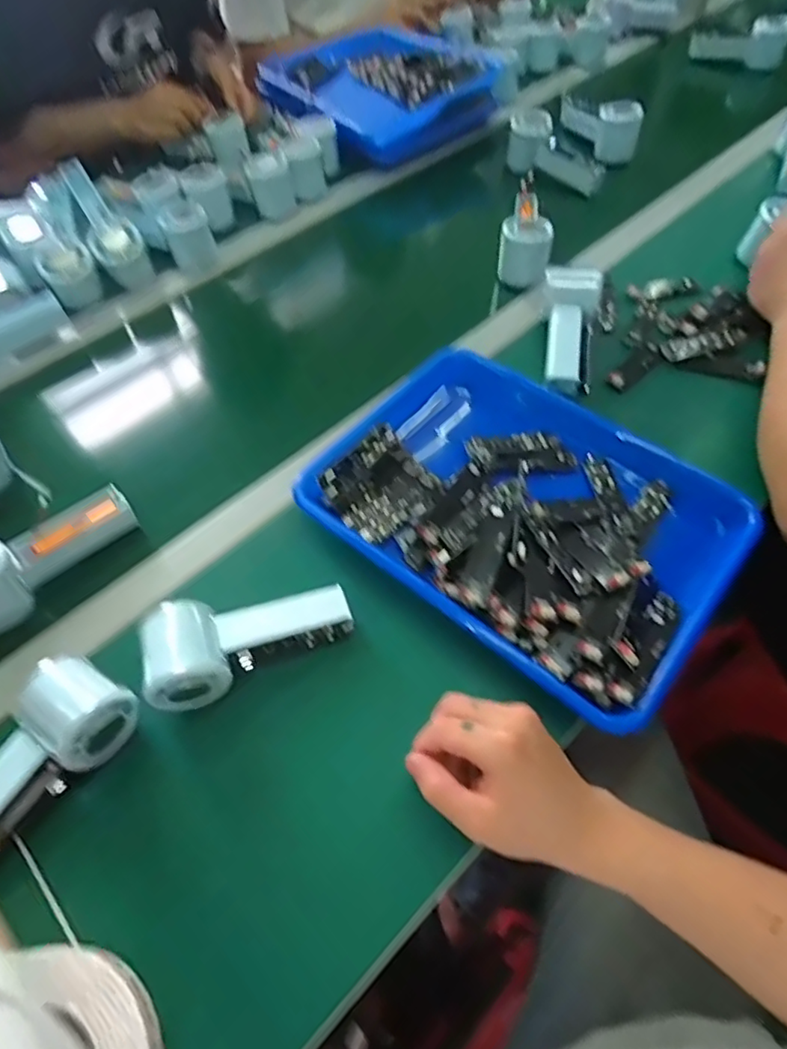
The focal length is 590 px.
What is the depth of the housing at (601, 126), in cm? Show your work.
Opposite edges: (559, 118), (644, 118)
Actual size ≈ 12.6 cm
Size in pixels = 644 − 559 = 85 px
Depth = focal length × actual size ÷ size in pixels = 590 × 12.6 ÷ 85 = 87.5 cm
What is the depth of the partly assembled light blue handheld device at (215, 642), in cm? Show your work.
Opposite edges: (139, 646), (353, 627)
Actual size ≈ 16.0 cm
Size in pixels = √((353 − 139)² + (646 − 627)²) = 215 px
Depth = focal length × actual size ÷ size in pixels = 590 × 16.0 ÷ 215 = 43.9 cm
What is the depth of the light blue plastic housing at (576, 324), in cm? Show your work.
Opposite edges: (576, 268), (561, 392)
Actual size ≈ 13.0 cm
Size in pixels = √((576 − 561)² + (392 − 268)²) = 125 px
Depth = focal length × actual size ÷ size in pixels = 590 × 13.0 ÷ 125 = 61.4 cm
